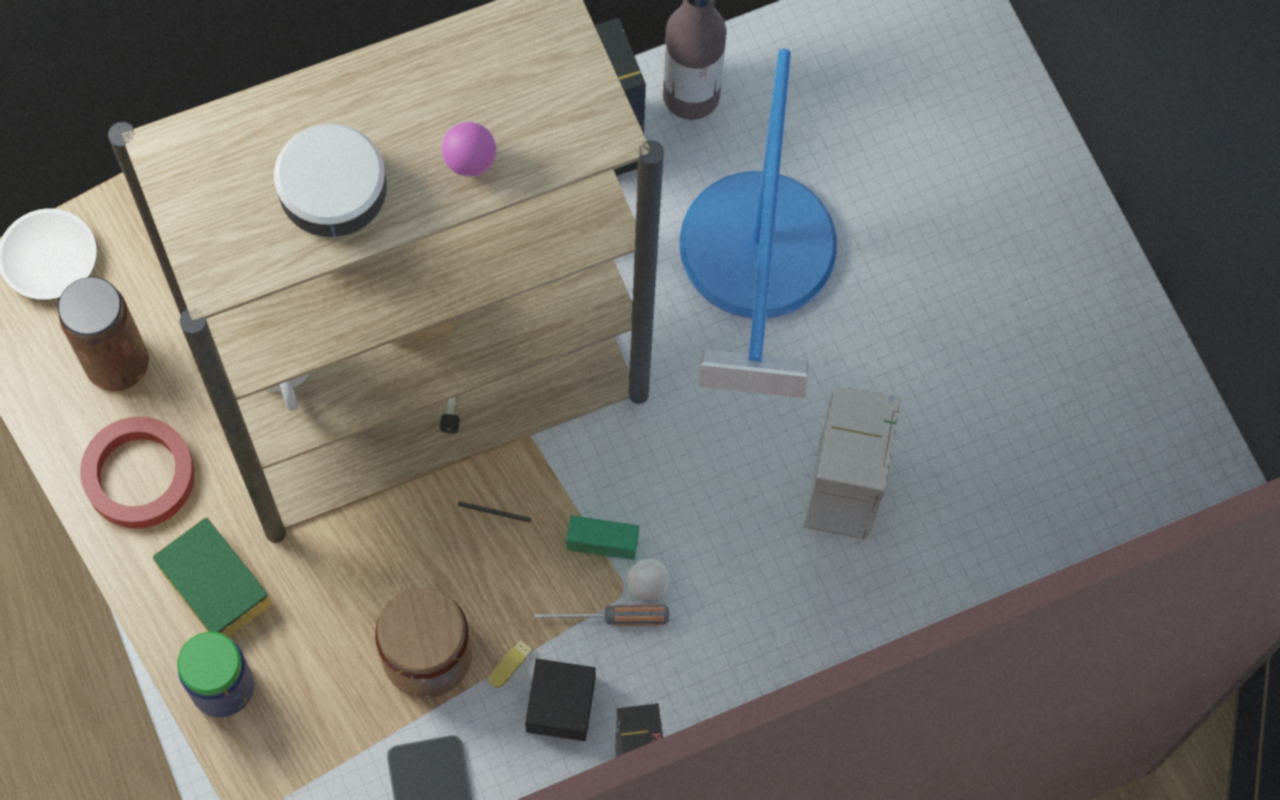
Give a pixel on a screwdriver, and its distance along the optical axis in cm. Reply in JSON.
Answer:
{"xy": [626, 615], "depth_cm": 248.7}

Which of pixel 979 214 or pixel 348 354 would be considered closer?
pixel 348 354

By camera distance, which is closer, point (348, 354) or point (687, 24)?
point (348, 354)

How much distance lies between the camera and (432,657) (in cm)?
238.8

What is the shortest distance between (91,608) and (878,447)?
1406 mm

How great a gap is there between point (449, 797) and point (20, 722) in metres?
1.12

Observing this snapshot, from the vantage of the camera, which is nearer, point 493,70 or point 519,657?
point 493,70

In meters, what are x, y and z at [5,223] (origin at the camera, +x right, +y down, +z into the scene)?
(-0.752, -0.209, 3.084)

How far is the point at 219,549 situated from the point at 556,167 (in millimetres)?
639

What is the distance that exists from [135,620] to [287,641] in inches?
5.82

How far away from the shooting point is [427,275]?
2.21 meters

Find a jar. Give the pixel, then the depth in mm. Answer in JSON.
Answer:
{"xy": [103, 333], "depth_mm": 2437}

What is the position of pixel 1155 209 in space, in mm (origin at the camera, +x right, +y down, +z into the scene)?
(509, -188, 2570)

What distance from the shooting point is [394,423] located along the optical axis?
8.403 feet

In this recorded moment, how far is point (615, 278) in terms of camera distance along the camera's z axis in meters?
2.42

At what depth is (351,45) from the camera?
9.976 feet

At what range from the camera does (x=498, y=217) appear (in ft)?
7.33

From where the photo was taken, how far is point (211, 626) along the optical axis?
245.8 centimetres

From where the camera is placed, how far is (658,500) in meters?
2.55
